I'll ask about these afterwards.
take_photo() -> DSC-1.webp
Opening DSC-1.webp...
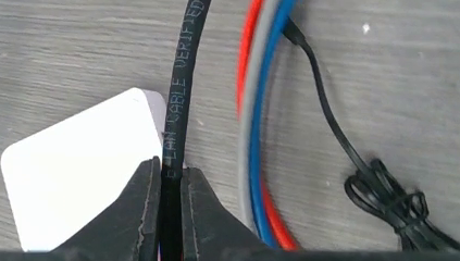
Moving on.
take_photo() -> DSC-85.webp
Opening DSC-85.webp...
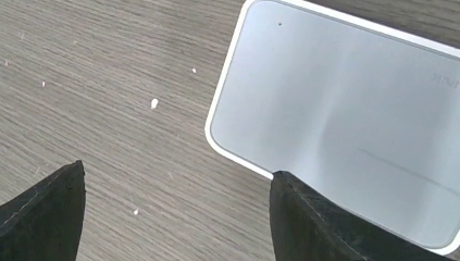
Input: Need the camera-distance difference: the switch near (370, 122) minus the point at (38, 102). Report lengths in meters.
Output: -0.102 metres
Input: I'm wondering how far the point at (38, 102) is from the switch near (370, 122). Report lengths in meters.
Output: 0.195 metres
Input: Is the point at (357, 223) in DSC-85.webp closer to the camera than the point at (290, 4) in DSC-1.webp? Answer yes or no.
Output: Yes
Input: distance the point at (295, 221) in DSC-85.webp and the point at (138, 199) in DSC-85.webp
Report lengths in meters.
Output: 0.155 metres
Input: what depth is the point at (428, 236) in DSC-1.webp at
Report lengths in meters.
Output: 0.204 metres
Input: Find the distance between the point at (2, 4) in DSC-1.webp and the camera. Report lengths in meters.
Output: 0.293 metres
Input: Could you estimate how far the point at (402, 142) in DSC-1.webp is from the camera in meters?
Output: 0.216 metres
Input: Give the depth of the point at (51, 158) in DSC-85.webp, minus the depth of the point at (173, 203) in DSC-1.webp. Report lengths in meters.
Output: 0.161 metres
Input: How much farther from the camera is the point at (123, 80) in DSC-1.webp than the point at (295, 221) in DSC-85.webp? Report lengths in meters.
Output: 0.149 metres
